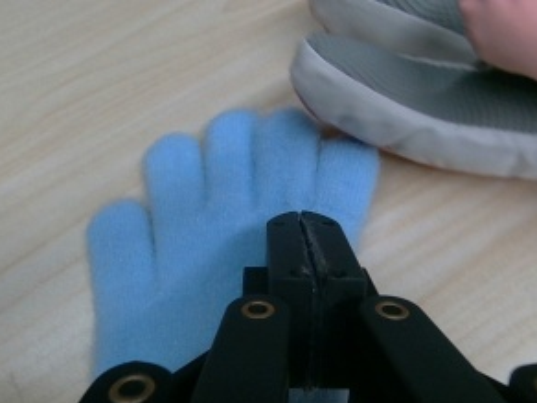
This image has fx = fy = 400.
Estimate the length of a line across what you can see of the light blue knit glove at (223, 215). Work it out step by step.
Physical size ≈ 8.5 cm
Endpoints: (95, 308), (328, 140)
Size in the image = √((328 - 95)² + (308 - 140)²) = 287 px
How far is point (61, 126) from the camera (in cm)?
14.5
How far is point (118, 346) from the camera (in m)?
0.109
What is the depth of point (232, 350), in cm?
6.1
